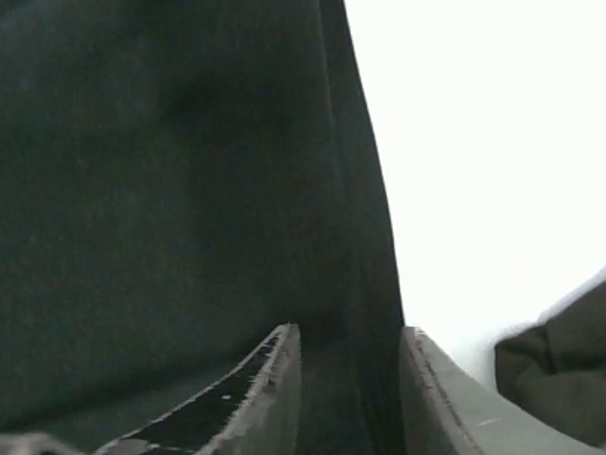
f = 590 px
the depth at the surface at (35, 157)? roughly 17.5 centimetres
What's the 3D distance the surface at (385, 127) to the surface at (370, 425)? roughly 9.8 centimetres
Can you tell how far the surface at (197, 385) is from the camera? roughly 18.6 centimetres
